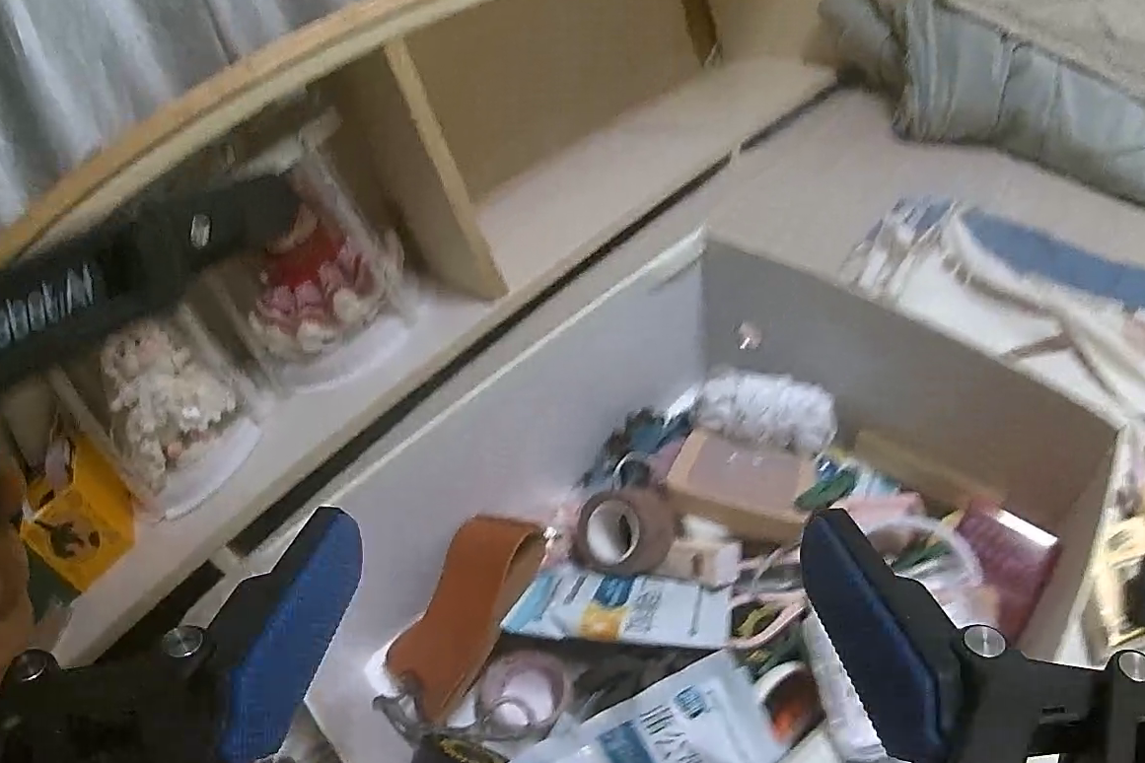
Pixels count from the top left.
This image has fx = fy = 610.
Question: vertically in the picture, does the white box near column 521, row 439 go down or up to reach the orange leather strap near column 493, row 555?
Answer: down

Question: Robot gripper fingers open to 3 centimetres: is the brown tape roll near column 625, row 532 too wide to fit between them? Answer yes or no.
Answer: yes

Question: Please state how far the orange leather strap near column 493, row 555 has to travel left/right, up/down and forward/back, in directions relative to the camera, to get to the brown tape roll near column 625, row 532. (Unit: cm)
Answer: 6 centimetres right, 1 centimetre up, 2 centimetres forward

